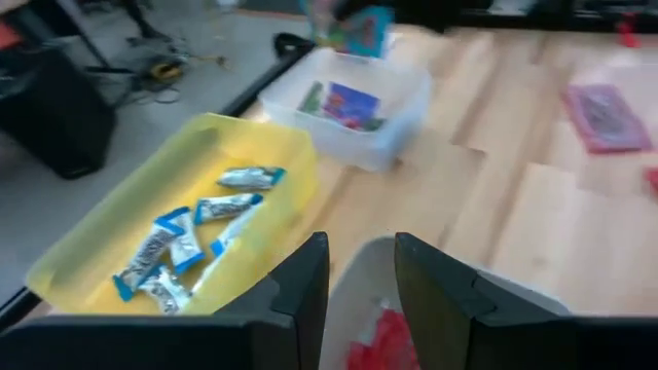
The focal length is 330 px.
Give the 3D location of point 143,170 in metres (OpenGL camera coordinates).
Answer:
(-0.219, 0.021, -0.386)

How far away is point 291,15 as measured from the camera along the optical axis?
10.114 feet

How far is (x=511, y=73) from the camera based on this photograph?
0.449 m

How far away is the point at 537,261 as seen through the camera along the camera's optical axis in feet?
0.913

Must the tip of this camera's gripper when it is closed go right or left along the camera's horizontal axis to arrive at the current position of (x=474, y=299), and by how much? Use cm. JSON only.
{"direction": "right", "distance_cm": 1.7}

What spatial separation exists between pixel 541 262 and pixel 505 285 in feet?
0.355

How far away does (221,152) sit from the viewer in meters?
0.459

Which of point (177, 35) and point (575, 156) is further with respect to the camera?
point (177, 35)

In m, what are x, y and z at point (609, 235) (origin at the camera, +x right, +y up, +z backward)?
(0.234, -0.040, -0.278)

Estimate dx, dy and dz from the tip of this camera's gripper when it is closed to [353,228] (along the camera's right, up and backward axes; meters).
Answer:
(0.012, -0.022, -0.232)

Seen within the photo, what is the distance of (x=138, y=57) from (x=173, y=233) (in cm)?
324.7

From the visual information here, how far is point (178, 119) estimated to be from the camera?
7.495ft

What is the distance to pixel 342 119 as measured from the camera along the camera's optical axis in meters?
0.432

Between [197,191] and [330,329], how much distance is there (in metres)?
0.281

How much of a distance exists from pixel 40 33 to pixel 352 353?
3.368 m

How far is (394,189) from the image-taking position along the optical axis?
0.363 metres

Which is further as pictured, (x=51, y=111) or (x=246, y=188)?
(x=51, y=111)

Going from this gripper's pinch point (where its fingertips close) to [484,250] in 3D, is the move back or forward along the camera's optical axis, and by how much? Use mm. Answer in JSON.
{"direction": "forward", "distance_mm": 185}

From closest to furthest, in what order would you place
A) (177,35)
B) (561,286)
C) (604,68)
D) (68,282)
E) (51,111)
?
(561,286) < (68,282) < (604,68) < (51,111) < (177,35)

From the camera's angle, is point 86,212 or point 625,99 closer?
point 625,99

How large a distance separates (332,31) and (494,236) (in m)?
0.244

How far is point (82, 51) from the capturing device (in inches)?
107.55

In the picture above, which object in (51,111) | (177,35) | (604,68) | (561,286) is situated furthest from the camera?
(177,35)

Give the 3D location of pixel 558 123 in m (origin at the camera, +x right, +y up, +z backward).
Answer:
(0.256, 0.073, -0.372)

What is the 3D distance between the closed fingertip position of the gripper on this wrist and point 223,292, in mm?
221

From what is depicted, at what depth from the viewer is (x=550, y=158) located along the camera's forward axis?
34.3cm

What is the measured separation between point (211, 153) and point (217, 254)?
6.60 inches
